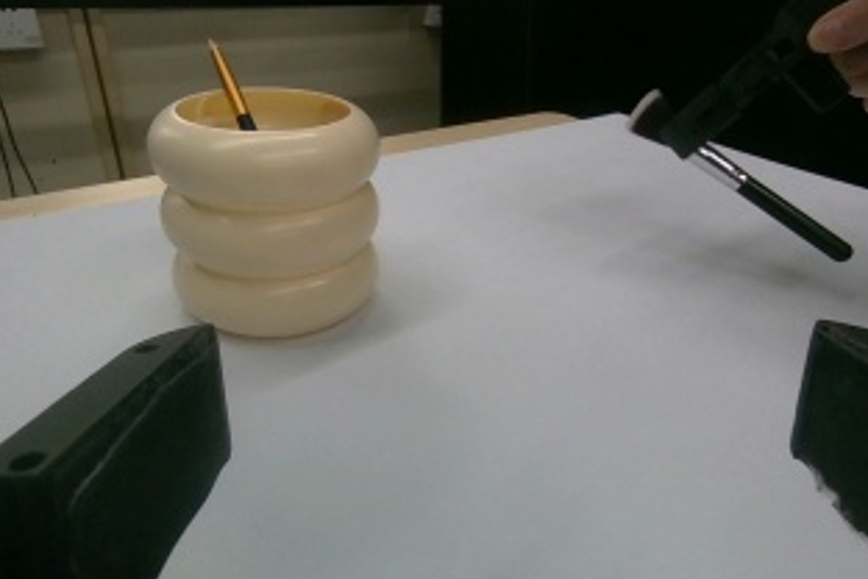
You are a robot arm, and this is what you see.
Operator: Identify the one closer to the camera: the cream ribbed holder or the makeup brush @ 649,118.
Robot: cream ribbed holder
Operator: the cream ribbed holder, width
Use centimeters. Number only.
Robot: 9.5
